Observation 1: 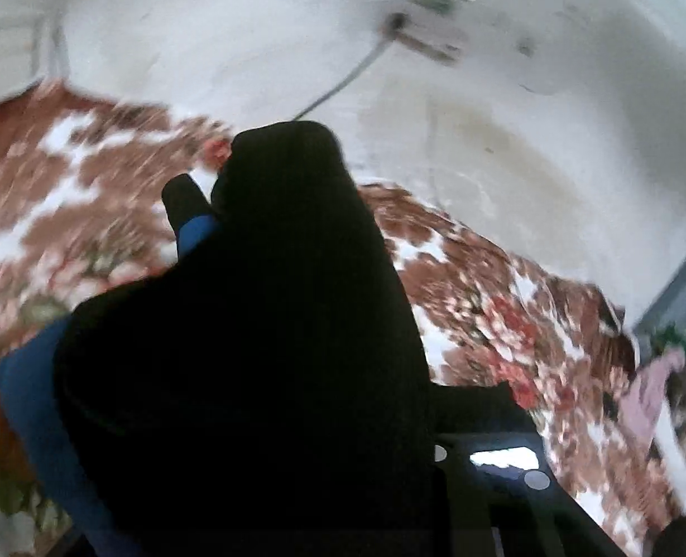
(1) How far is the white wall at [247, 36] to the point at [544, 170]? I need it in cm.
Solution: 75.3 centimeters.
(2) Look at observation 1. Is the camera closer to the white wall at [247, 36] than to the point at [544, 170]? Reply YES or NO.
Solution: YES.
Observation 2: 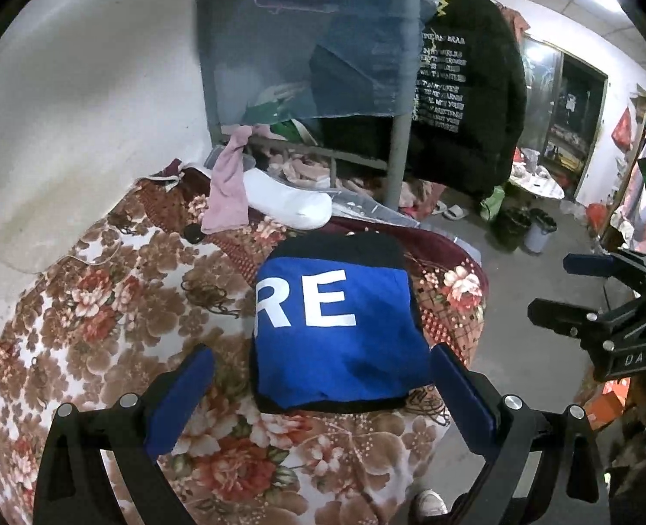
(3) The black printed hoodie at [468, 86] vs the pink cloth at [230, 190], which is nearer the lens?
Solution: The black printed hoodie.
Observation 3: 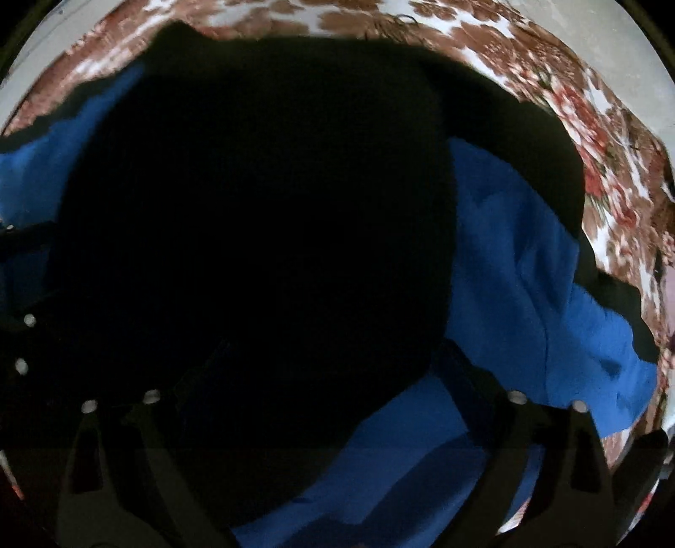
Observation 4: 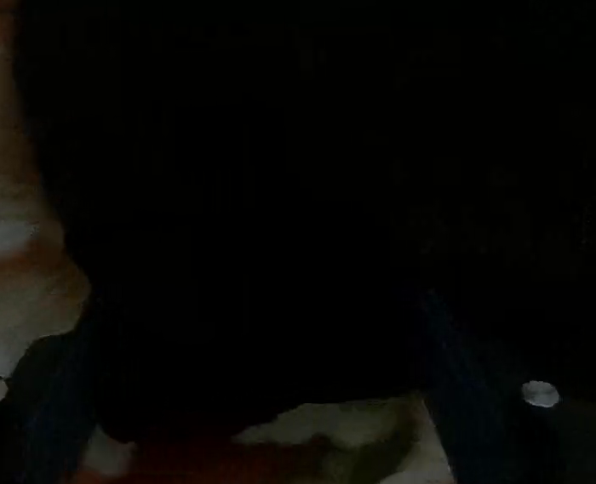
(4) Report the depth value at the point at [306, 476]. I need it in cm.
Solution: 12.7 centimeters.
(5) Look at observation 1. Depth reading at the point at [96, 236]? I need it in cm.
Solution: 34.9 centimeters.
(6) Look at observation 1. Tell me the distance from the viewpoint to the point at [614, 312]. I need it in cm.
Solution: 86.5 centimeters.
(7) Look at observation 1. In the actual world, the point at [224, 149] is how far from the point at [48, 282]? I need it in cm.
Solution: 44.2 centimeters.
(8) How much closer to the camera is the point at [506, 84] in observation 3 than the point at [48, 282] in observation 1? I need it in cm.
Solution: 4.3 centimeters.
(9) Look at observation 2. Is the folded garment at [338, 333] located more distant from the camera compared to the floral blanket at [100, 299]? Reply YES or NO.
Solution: NO.
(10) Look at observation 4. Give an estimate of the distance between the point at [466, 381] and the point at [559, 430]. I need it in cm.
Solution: 2.1 centimeters.
